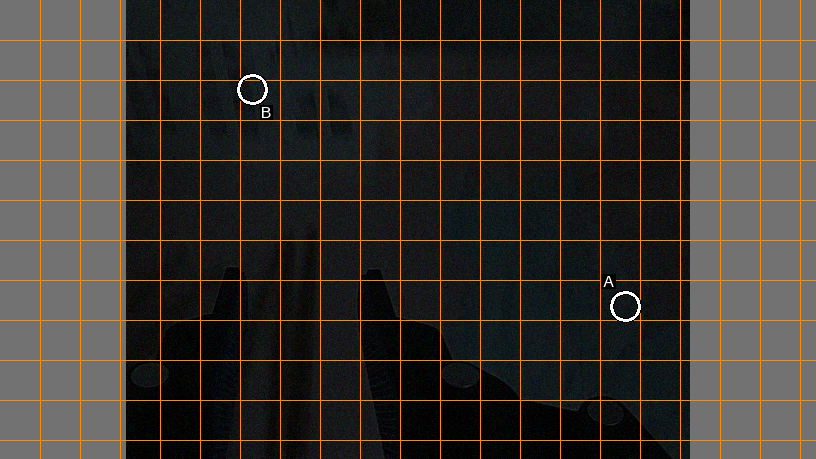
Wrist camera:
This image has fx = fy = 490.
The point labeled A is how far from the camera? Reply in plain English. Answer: In this image, the depth of the point labeled A is roughly 28.8 centimeters.
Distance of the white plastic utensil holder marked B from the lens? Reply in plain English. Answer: The distance from the camera to the white plastic utensil holder marked B comes out to 28.6 centimeters.
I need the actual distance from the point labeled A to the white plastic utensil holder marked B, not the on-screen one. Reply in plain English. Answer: Measured in 3D, the distance from the point labeled A to the white plastic utensil holder marked B is 27.2 centimeters.
